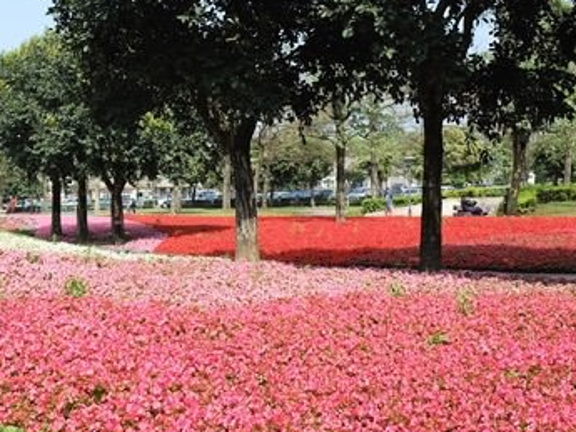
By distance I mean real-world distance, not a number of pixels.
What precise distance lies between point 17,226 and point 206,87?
29.9 m

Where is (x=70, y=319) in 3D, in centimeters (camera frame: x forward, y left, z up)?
(967, 249, -119)

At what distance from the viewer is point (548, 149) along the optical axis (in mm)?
68394

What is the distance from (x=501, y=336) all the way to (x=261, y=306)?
10.9 ft

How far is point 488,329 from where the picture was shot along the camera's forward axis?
10301 mm

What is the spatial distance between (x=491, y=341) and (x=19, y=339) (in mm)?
5007

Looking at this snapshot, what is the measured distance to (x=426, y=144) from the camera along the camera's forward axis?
18221 millimetres

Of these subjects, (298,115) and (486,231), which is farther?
(486,231)

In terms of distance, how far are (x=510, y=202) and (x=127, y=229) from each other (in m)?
20.0

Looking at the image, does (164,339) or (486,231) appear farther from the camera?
(486,231)

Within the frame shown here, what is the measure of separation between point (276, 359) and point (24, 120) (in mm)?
27266

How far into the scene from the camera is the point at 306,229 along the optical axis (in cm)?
3066

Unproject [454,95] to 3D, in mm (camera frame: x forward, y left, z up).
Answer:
(19257, -3644, 2653)

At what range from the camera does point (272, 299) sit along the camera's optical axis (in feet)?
41.2

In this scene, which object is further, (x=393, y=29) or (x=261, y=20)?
(x=261, y=20)

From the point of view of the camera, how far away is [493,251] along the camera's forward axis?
924 inches

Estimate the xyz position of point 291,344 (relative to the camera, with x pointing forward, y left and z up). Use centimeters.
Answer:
(918, -3, -136)

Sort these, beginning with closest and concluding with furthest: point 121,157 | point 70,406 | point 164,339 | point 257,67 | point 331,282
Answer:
1. point 70,406
2. point 164,339
3. point 331,282
4. point 257,67
5. point 121,157

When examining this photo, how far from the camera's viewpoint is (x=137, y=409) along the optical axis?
6.80m

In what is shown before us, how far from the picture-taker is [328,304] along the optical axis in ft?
39.0

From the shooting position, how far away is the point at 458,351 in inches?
360

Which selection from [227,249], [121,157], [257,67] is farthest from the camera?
[121,157]

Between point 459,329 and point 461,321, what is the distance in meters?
0.55
